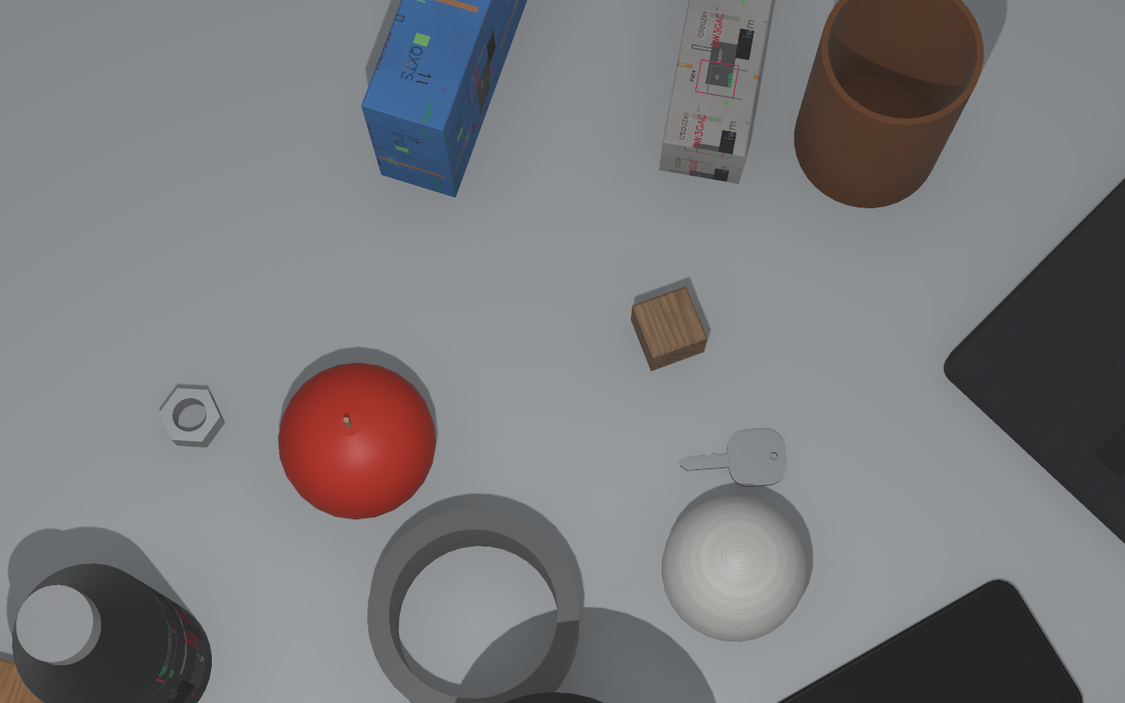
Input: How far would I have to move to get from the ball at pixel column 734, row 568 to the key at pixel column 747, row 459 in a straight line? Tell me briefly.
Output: I'd say 9.0cm.
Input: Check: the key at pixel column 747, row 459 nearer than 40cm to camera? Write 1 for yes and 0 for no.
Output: 0
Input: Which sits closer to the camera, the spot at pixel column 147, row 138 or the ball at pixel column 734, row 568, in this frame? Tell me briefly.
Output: Going with the ball at pixel column 734, row 568.
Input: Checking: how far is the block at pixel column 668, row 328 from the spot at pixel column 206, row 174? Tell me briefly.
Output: It's about 24.9cm.
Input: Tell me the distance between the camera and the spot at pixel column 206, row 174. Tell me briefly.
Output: It's 95.5cm away.
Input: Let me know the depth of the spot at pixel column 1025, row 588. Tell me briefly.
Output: Maybe 89.7cm.
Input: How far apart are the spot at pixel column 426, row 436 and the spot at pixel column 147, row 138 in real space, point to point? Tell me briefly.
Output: My estimate is 22.8cm.
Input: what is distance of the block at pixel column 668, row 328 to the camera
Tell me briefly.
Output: Somewhere near 90.3cm.
